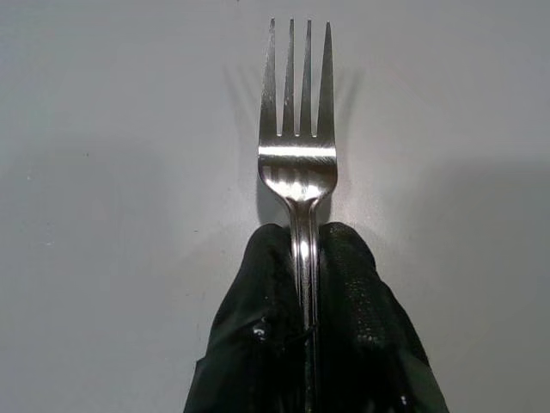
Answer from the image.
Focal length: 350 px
sensor-to-surface at <368, 189> distance (m) = 0.113
the silver fork located at <297, 155> range from camera (m) = 0.100
the surface at <248, 104> camera distance (m) = 0.124
depth reading for the surface at <347, 344> (m) = 0.066
farther from lens, the surface at <216, 189> or the surface at <263, 313> = surface at <216, 189>
estimated depth of the surface at <372, 234> (m) = 0.109
